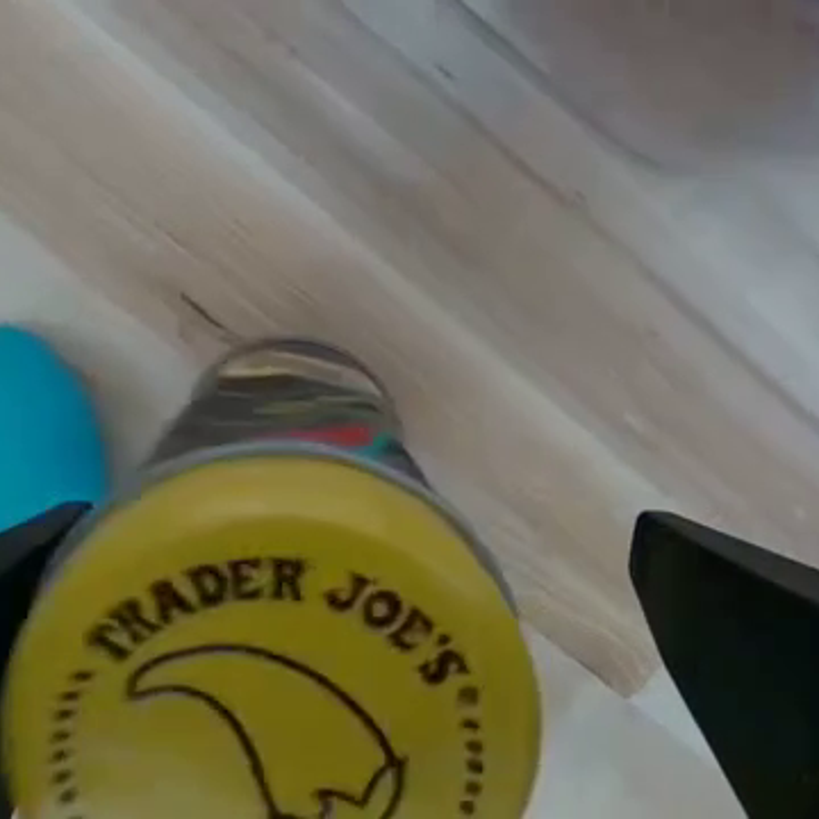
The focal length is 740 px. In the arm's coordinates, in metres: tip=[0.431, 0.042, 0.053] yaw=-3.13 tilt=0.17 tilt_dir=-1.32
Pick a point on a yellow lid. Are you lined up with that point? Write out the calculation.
Yellow lid: pixel (271, 669)
Spot straight below the gripper: (373, 539)
Error right in the image: about -0.011 m
Error up in the image: about 0.007 m (as if seen from straight overhead; perspective puts the point's pixel below the landing spot)
Image right, in the arm's axes = (cos(yaw), sin(yaw)) = (cos(-3.13), sin(-3.13)) = (-1.000, -0.012)
Image up, in the arm's axes = (-sin(yaw), cos(yaw)) = (0.012, -1.000)
Move = error right * image right + error up * image up = -0.011 * (-1.000, -0.012) + 0.007 * (0.012, -1.000) = (0.011, -0.007) m
Goal = tip + move = (0.431, 0.042) + (0.011, -0.007) = (0.442, 0.035) m
Length of the move = sqrt(0.011^2 + (-0.007)^2) = 0.013 m
Lined up (within 0.02 m)? 0.013 < 0.02, so yes
